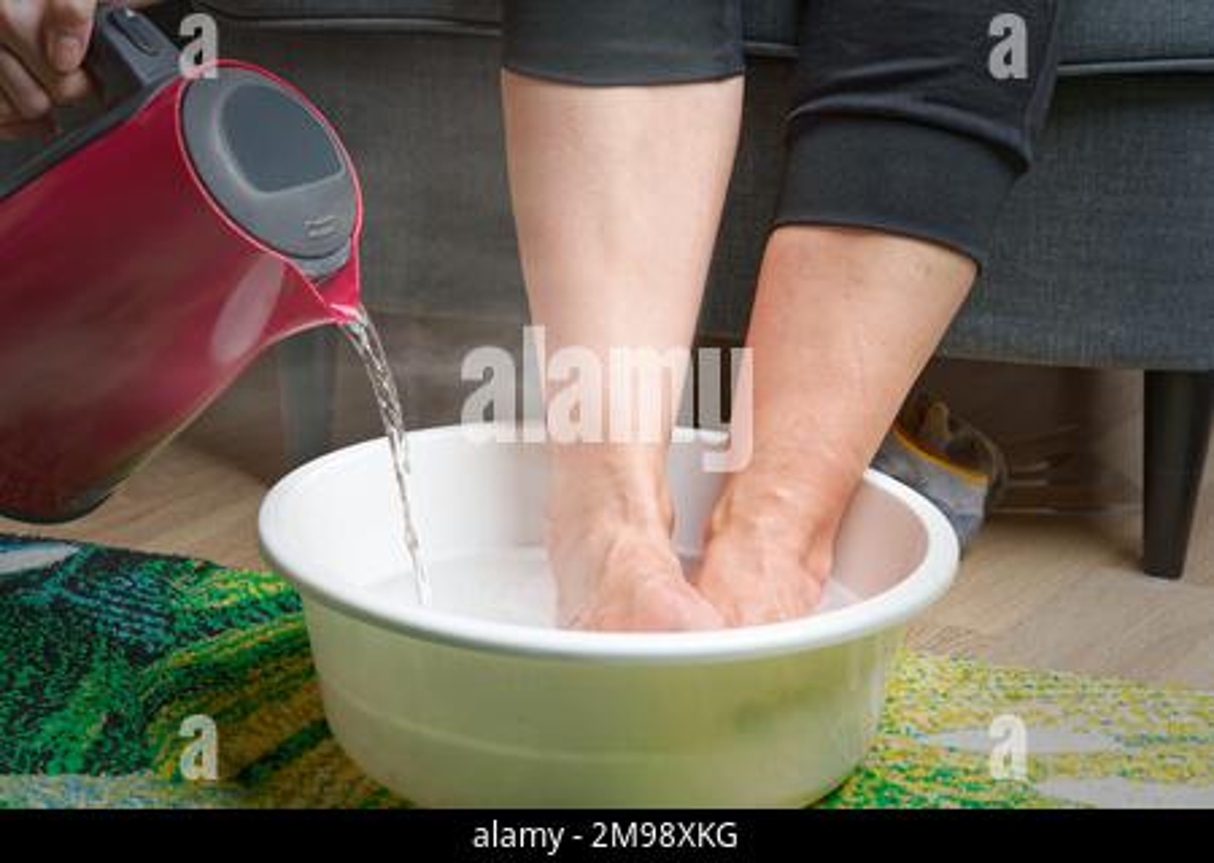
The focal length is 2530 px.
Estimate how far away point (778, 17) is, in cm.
171.0
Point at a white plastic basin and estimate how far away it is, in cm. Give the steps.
Pixel: (559, 683)
Opposite edges: (268, 559), (883, 683)
Apparent size = √((883 − 268)² + (683 − 559)²) = 627 px
True size ≈ 33.8 cm
Depth = focal length × true size ÷ apparent size = 2530 × 33.8 ÷ 627 = 136.4 cm
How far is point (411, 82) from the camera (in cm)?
189.9
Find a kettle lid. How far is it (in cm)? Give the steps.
Pixel: (273, 165)
Opposite edges: (203, 79), (346, 260)
Apparent size = √((346 − 203)² + (260 − 79)²) = 231 px
True size ≈ 12.6 cm
Depth = focal length × true size ÷ apparent size = 2530 × 12.6 ÷ 231 = 138.0 cm
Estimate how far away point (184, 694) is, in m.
1.576
